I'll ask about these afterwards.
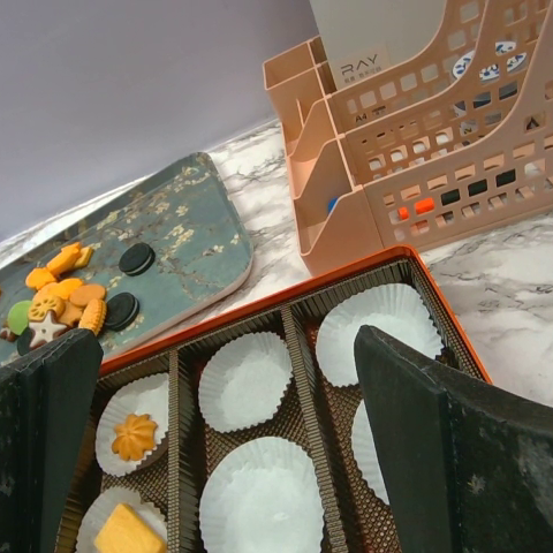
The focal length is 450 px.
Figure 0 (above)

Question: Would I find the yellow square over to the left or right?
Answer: Left

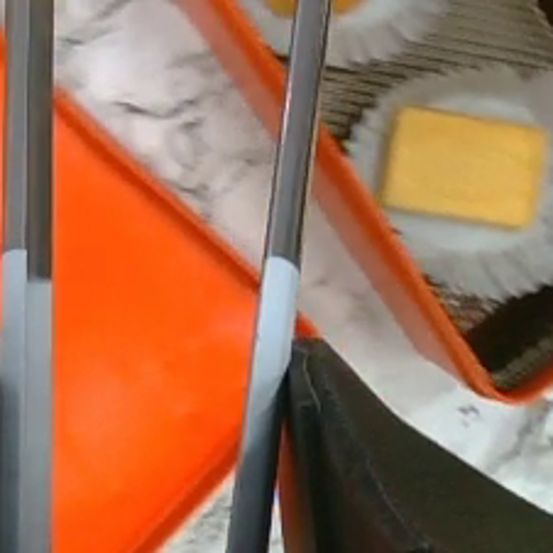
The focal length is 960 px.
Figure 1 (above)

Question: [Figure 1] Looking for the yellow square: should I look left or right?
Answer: Right

